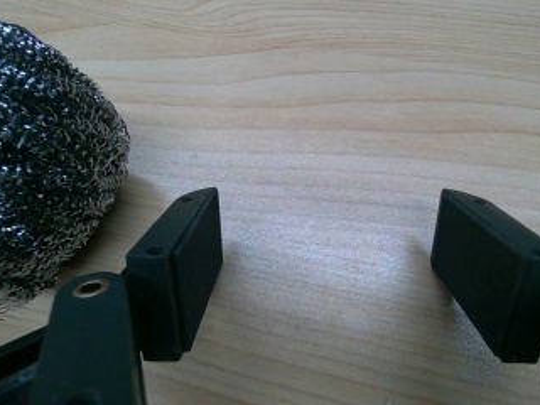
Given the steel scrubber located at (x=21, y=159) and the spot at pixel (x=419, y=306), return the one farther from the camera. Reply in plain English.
Between the spot at pixel (x=419, y=306) and the steel scrubber located at (x=21, y=159), the one that lies farther from the camera is the spot at pixel (x=419, y=306).
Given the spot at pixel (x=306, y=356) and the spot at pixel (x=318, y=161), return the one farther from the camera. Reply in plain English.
Between the spot at pixel (x=318, y=161) and the spot at pixel (x=306, y=356), the one that lies farther from the camera is the spot at pixel (x=318, y=161).
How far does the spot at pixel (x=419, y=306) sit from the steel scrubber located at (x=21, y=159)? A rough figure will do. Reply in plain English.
The segment joining the steel scrubber located at (x=21, y=159) and the spot at pixel (x=419, y=306) has a length of 0.10 meters.
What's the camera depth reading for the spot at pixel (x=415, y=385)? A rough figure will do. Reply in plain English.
The spot at pixel (x=415, y=385) lies at roughly 0.09 meters from the camera.
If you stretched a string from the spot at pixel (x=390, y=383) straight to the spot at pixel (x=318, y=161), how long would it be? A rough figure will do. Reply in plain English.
The distance from the spot at pixel (x=390, y=383) to the spot at pixel (x=318, y=161) is 0.07 meters.
